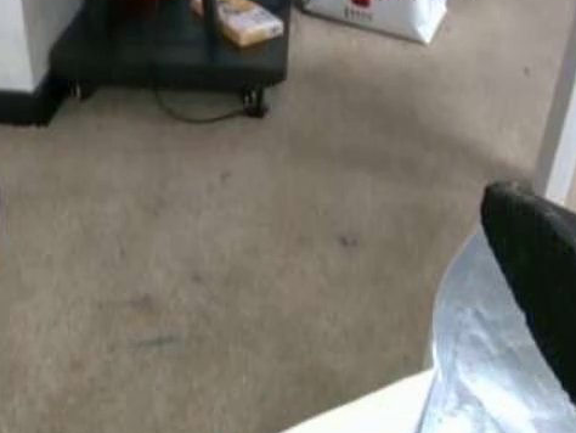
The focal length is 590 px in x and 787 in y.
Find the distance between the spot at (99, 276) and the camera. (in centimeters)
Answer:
71.8 cm.
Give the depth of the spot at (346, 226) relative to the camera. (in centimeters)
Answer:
82.6 cm.
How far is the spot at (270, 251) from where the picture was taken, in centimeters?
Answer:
78.2 cm.
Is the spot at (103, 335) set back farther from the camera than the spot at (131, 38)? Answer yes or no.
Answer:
No.
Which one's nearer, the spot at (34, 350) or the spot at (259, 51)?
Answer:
The spot at (34, 350).
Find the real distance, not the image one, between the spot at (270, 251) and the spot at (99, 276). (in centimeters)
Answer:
22.3 cm.
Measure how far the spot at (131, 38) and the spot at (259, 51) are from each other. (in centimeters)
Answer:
23.4 cm.
